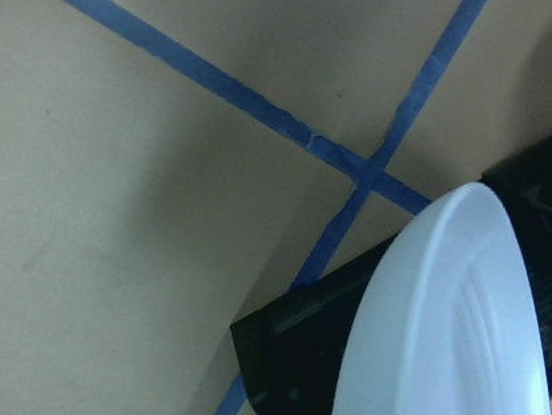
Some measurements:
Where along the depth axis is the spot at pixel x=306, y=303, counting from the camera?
26.9 centimetres
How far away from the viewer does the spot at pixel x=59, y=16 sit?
24.7 centimetres
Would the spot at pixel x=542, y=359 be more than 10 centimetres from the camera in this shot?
yes
